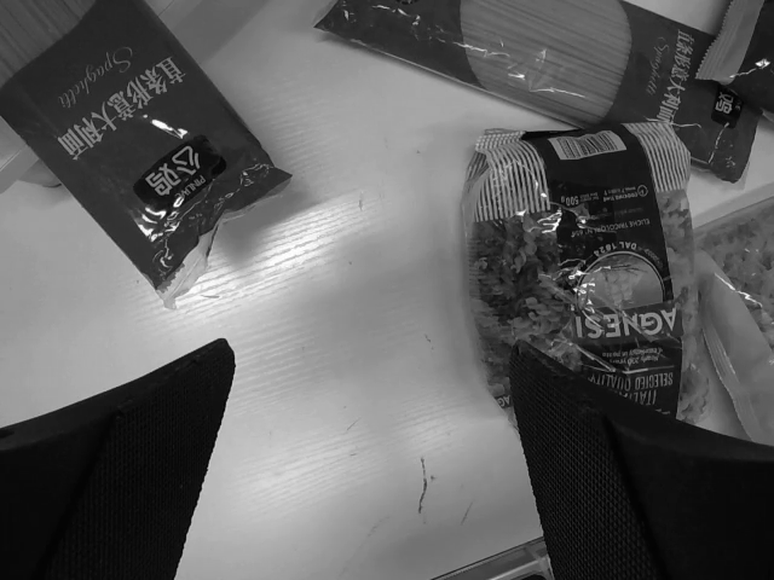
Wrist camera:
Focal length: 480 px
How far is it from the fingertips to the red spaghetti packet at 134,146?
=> 5.7in
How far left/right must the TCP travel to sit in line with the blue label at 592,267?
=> 4.7in to the right
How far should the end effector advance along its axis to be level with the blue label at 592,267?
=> 3.9in
